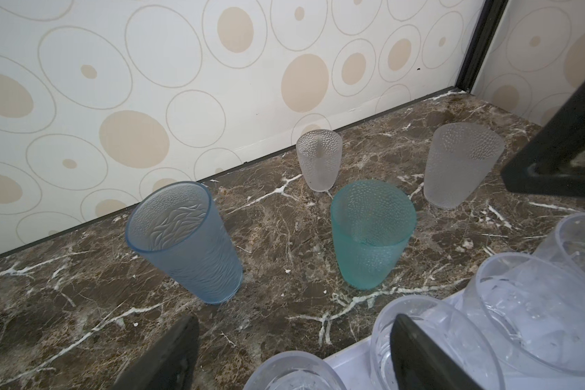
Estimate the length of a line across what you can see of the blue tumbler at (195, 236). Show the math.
Physical size: about 7.6 cm
Edges: (168, 274), (216, 208)
Apparent size = sqrt((216 - 168)^2 + (274 - 208)^2) = 82 px
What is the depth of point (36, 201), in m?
0.41
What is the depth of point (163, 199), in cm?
25.3
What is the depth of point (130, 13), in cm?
32.0
